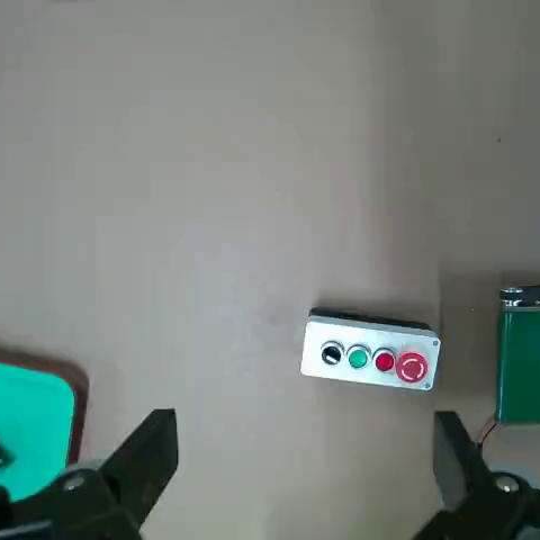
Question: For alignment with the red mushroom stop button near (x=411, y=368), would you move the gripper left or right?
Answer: Pretty sure it's right.

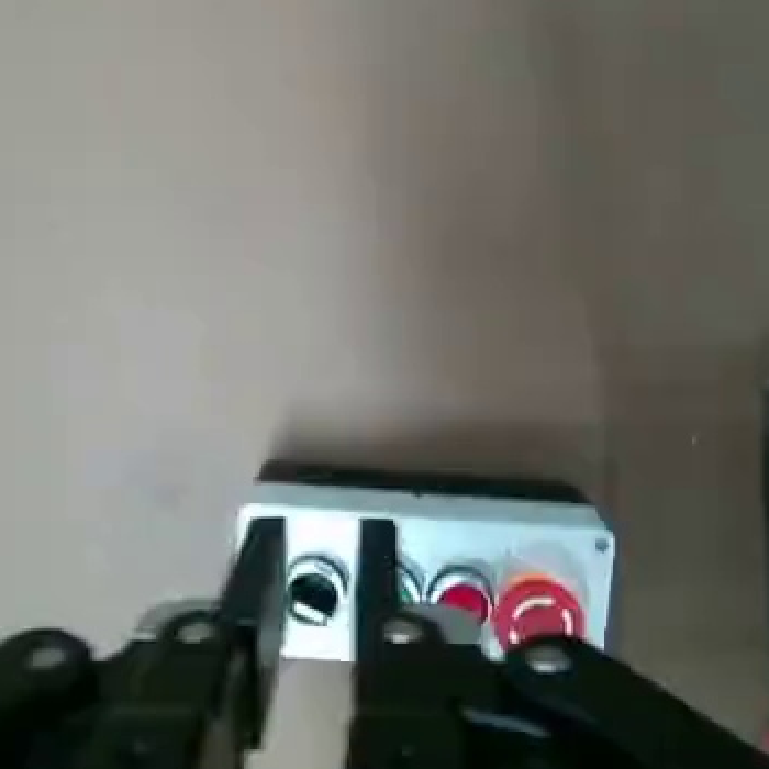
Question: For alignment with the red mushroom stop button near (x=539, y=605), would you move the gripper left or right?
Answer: Pretty sure it's right.

